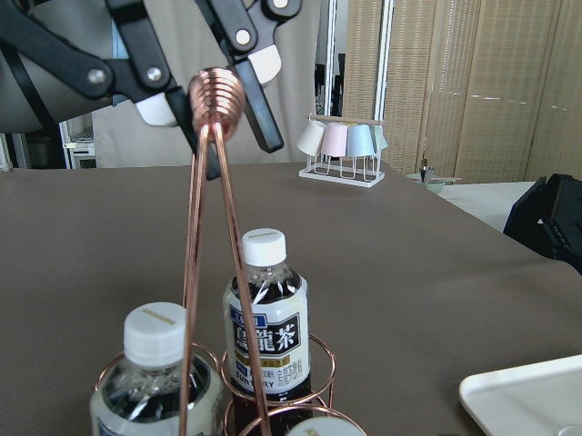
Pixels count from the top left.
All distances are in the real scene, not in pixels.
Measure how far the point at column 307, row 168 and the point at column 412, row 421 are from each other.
0.96 m
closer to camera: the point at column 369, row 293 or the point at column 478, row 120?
the point at column 369, row 293
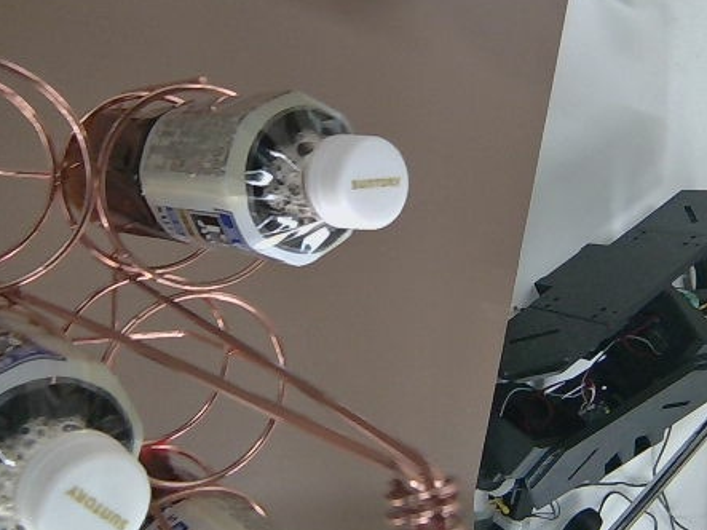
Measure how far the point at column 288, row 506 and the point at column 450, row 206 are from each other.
0.30 m
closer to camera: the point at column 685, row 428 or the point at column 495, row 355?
the point at column 495, row 355
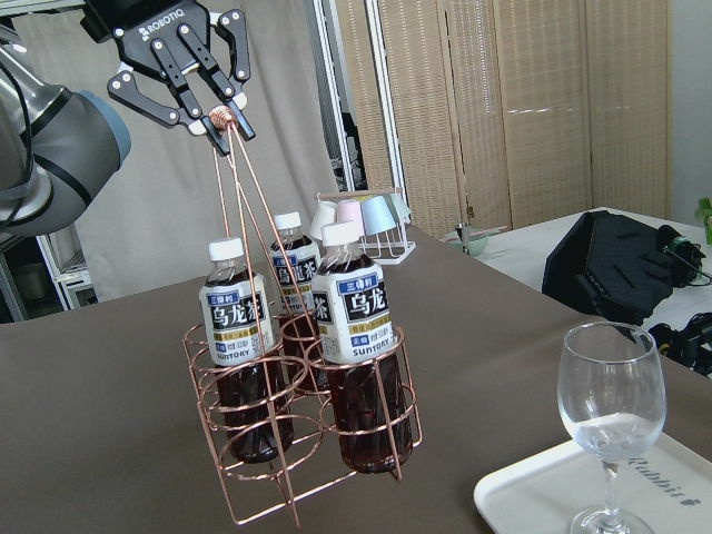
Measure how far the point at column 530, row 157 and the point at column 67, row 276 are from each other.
1.97 m
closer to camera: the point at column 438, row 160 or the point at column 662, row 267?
the point at column 662, row 267
